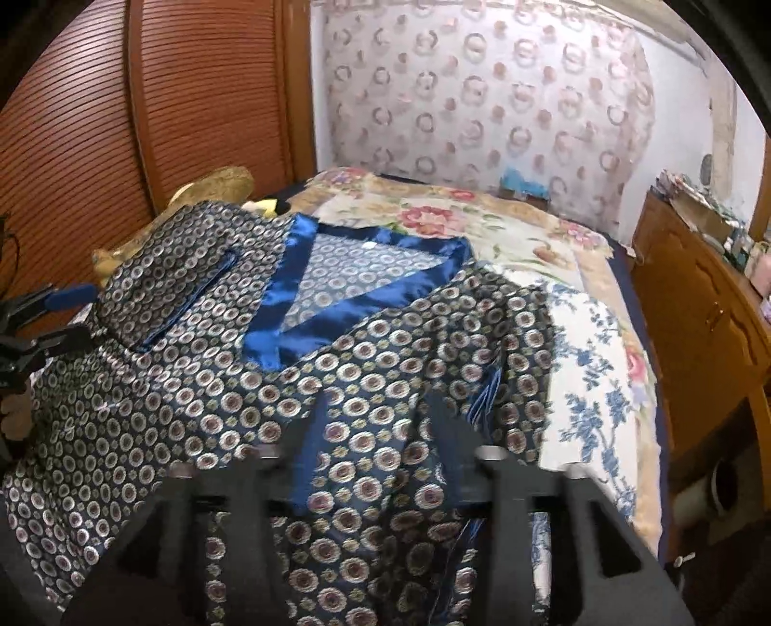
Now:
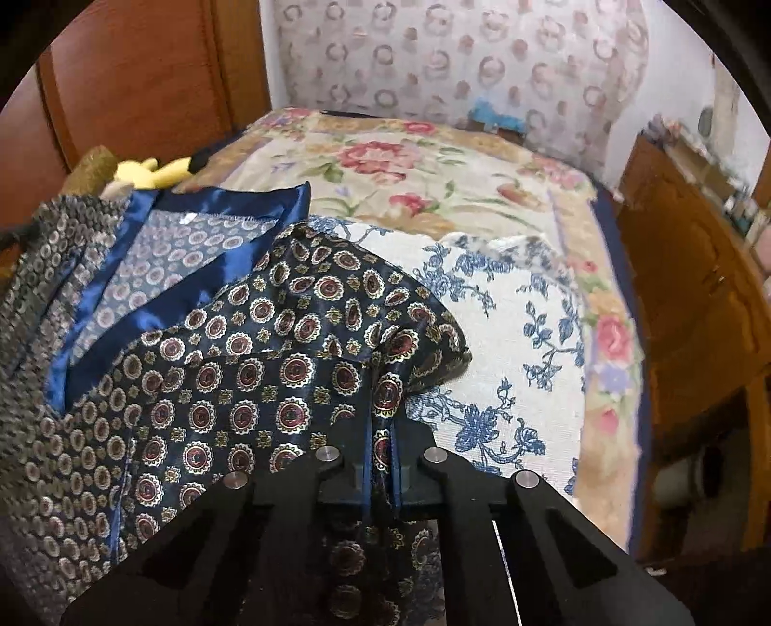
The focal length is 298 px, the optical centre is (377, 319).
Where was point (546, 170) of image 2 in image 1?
[571, 233]
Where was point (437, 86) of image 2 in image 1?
[472, 154]
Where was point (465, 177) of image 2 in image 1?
[507, 241]
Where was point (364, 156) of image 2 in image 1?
[421, 219]
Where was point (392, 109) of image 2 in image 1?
[431, 175]
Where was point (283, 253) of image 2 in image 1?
[471, 274]
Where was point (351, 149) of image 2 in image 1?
[408, 211]
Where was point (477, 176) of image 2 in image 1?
[516, 240]
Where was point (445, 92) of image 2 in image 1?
[479, 160]
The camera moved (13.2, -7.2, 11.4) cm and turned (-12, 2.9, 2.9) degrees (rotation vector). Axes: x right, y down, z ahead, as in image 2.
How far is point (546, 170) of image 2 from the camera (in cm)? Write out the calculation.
In image 1: (571, 233)
Lens distortion: too large to triangulate
Depth by eye: about 86.3 cm
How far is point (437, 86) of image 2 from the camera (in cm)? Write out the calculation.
In image 1: (472, 154)
Lens distortion: too large to triangulate
Depth by eye: about 134.1 cm
